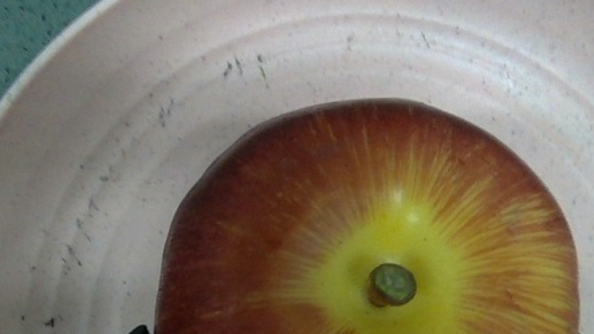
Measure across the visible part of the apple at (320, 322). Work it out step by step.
Real size ≈ 6.8 cm
Edge pixels: (156, 322), (577, 322)
Size in the image = 577 - 156 = 421 px
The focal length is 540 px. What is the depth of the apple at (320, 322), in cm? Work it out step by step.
Distance = focal length · real size / size in the image = 540 · 6.8 / 421 = 8.7 cm
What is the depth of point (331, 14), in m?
0.153
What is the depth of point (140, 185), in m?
0.148
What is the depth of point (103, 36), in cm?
13.5
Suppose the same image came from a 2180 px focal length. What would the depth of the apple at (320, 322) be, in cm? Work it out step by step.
Distance = focal length · real size / size in the image = 2180 · 6.8 / 421 = 35.2 cm
